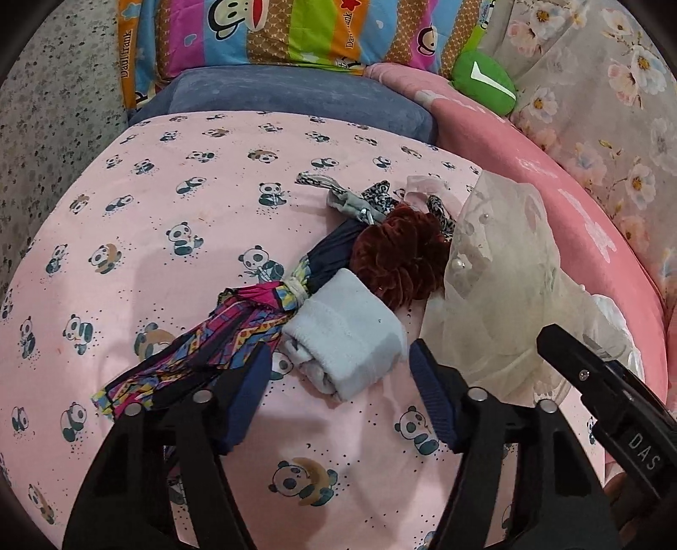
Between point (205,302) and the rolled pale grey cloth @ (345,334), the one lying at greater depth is point (205,302).
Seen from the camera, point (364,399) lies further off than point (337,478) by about 3.2cm.
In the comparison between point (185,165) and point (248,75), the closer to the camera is point (185,165).
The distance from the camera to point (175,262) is 16.3cm.
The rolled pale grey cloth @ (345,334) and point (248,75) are 70.1cm apart.
